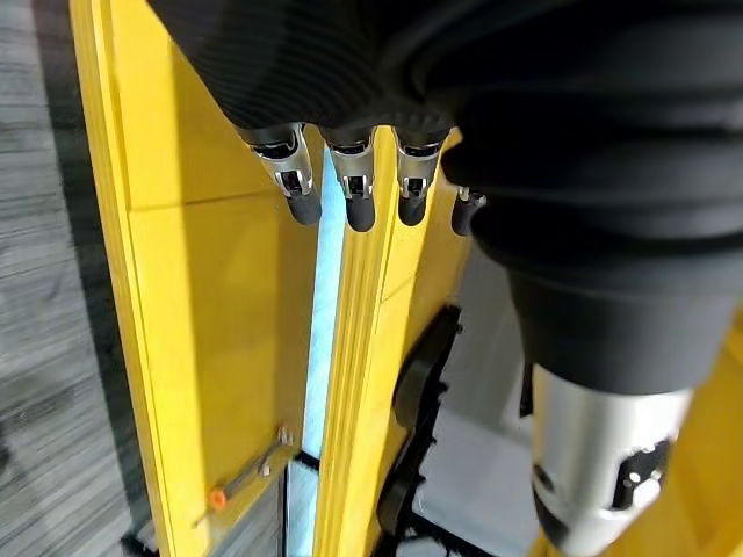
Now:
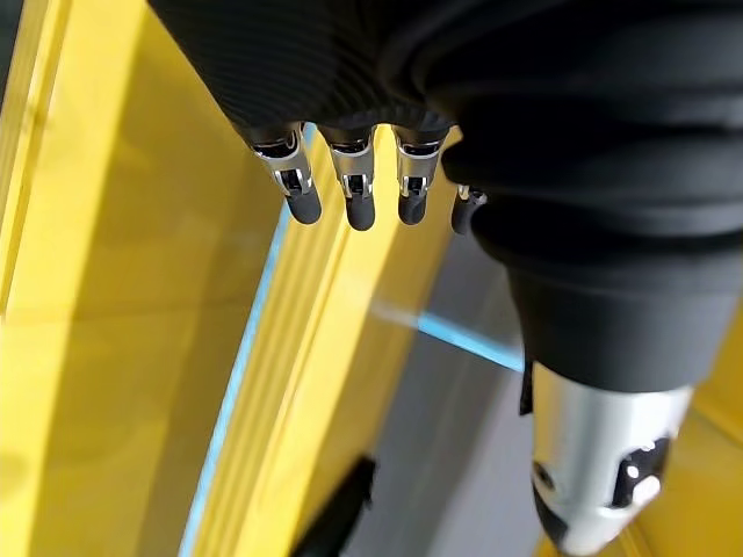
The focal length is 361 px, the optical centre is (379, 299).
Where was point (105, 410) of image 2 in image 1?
[201, 359]
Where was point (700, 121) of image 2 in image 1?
on the gripper
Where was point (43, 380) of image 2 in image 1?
[151, 331]
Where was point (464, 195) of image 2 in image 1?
on the gripper
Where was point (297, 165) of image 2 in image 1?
on the gripper
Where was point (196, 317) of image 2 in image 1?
[272, 276]
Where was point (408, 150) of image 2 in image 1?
on the gripper
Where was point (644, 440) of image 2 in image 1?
on the gripper
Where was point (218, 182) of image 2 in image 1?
hidden
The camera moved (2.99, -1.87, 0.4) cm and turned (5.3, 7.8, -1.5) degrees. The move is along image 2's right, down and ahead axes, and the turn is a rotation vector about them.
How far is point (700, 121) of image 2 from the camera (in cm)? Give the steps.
Match in image 1: it moves with the camera, so can't triangulate
Depth ≈ 4.4 cm
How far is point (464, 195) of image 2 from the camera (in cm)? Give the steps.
Match in image 1: it moves with the camera, so can't triangulate
Depth ≈ 15.5 cm
